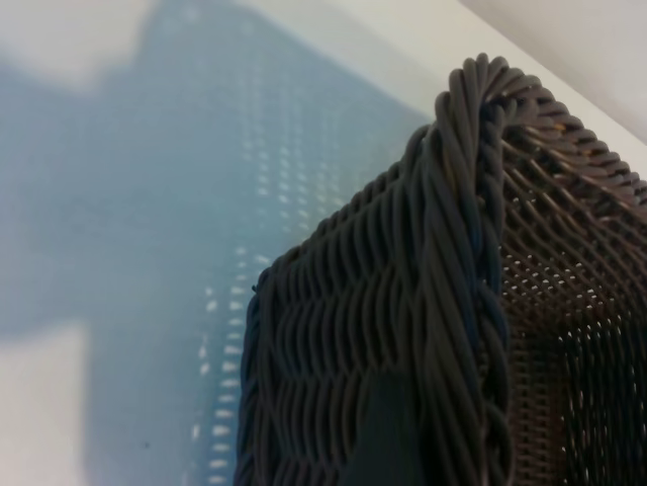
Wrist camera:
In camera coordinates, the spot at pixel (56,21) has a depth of 0.18 m.
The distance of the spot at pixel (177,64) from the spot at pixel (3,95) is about 0.06 m.
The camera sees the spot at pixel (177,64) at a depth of 0.20 m.
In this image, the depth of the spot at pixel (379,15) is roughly 0.27 m.
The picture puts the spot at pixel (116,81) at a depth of 0.19 m.
